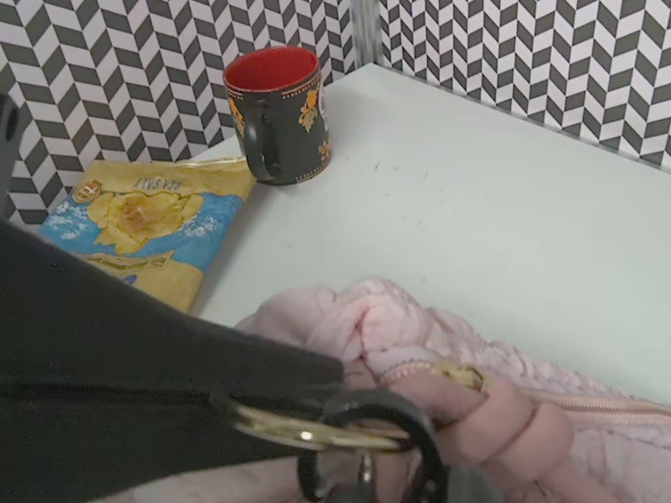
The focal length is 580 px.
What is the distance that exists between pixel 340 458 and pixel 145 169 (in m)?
0.530

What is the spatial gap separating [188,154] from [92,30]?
7.36 inches

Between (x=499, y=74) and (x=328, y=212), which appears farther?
(x=499, y=74)

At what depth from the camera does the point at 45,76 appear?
21.85 inches

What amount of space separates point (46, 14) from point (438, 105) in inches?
17.51

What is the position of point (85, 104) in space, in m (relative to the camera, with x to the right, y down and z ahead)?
(-0.260, -0.145, 0.594)

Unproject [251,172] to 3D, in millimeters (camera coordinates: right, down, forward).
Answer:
(-86, -79, 600)

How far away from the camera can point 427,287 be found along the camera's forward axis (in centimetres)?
50.5

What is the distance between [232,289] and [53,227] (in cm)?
19.0

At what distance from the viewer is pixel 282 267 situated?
533mm

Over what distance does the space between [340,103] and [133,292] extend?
26.35 inches

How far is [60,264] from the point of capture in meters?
0.091

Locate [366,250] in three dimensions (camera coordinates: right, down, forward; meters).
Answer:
(0.030, -0.004, 0.542)

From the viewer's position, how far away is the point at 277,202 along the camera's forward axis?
602 millimetres

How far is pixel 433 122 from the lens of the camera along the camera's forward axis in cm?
69.2

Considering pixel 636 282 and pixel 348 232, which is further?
pixel 348 232

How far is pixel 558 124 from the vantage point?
0.654 metres

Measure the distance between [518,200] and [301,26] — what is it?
374 millimetres

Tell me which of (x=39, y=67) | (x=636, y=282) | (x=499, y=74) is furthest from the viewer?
(x=499, y=74)

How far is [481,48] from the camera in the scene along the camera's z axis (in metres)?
0.673

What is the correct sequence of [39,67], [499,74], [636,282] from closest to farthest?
[636,282] → [39,67] → [499,74]

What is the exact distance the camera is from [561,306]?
0.480 meters
